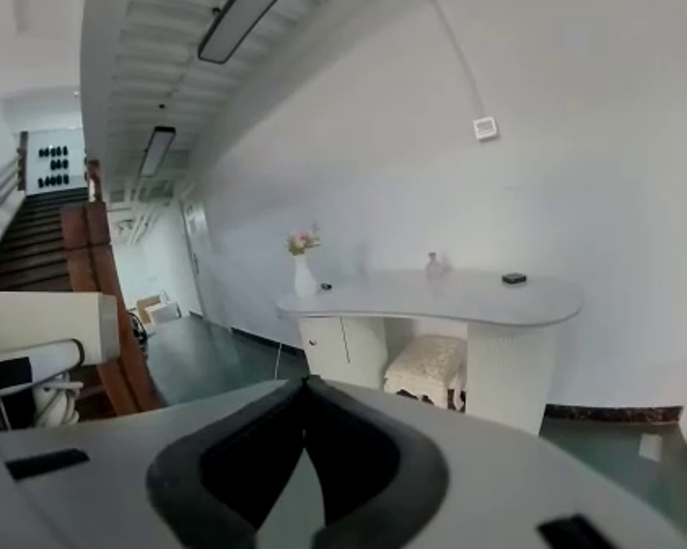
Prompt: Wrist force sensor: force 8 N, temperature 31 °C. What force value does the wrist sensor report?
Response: 8 N

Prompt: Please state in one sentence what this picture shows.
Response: The picture shows a wrist-level view over a dark gripper toward a pale, curved table against a white wall, with a staircase to the left.

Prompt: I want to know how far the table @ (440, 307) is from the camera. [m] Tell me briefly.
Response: I'd say 0.72 m.

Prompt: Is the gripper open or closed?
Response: The gripper's fingertips appear to be closed together.

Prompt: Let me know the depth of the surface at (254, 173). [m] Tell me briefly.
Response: It's roughly 1.90 m from the lens.

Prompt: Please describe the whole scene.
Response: A pale table with a curved top stands against a white wall, holding a white vase of flowers, a small bottle-like object and a small dark item, with a cream upholstered stool tucked beneath it. To the left, a staircase with a reddish-brown wooden railing is visible beside a corridor with a green floor. Long light fixtures hang from the ceiling, and the dark jaws of a gripper occupy the foreground.

